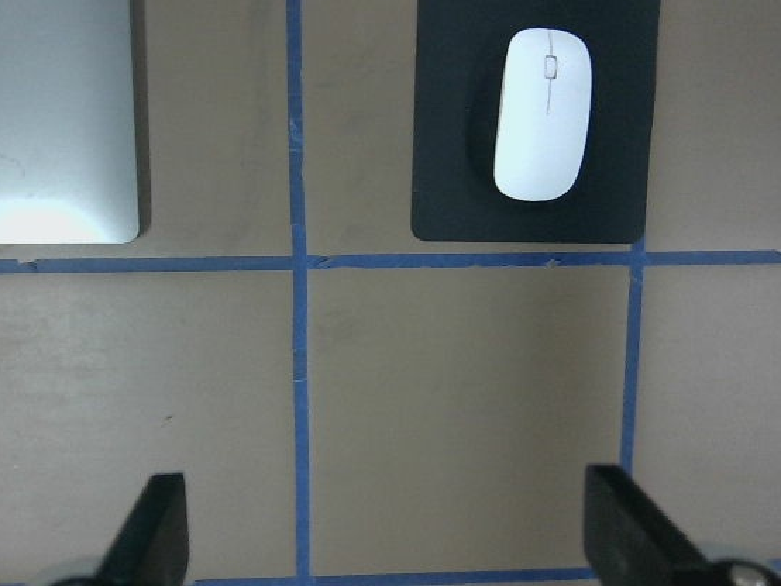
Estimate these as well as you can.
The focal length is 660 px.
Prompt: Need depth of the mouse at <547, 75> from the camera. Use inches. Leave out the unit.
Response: 16.5

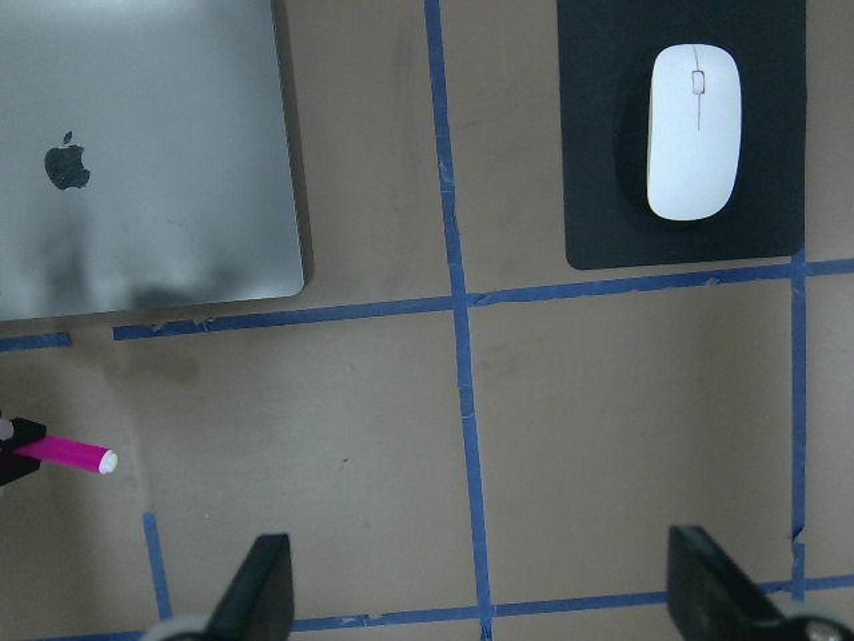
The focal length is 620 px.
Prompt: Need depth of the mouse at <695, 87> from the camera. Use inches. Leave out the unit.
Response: 15.5

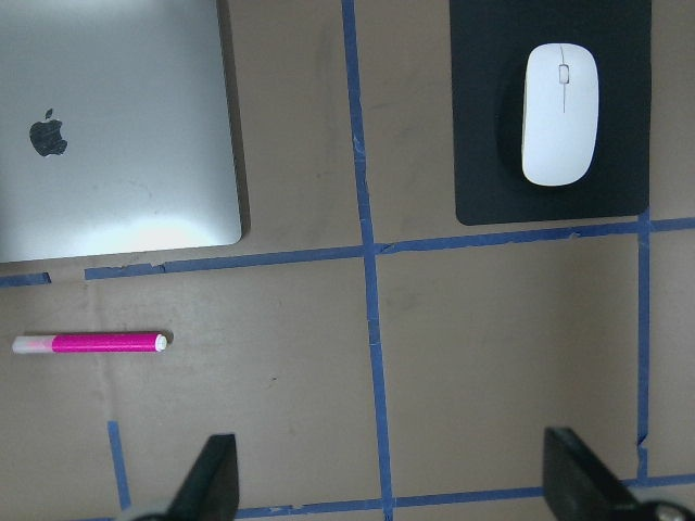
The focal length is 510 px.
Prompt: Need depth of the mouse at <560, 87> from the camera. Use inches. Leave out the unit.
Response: 15.5

